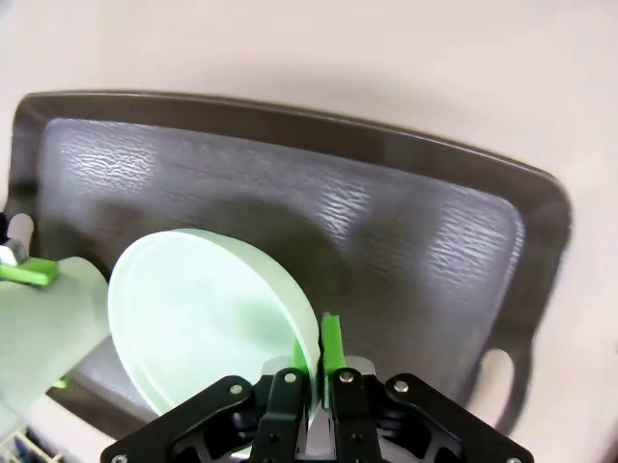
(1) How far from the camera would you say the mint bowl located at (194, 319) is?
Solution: 17 centimetres.
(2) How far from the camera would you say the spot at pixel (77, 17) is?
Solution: 19 centimetres.
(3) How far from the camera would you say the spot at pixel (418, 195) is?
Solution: 18 centimetres.
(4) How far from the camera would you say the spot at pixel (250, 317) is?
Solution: 17 centimetres.
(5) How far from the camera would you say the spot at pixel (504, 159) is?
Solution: 14 centimetres.
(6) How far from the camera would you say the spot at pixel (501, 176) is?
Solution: 15 centimetres.
